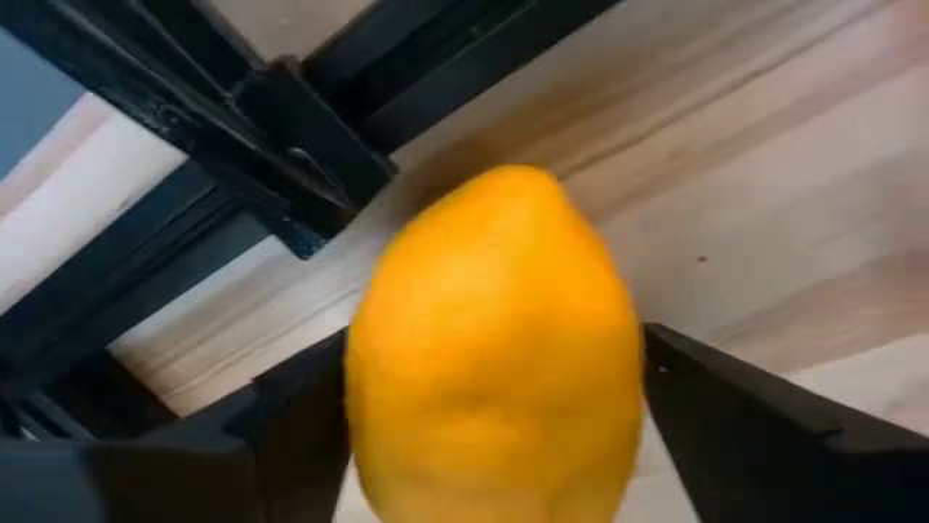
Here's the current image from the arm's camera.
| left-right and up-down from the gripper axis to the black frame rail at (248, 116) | Left by 4.2 centimetres and up by 5.2 centimetres |
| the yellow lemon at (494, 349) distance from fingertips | 4.4 centimetres |
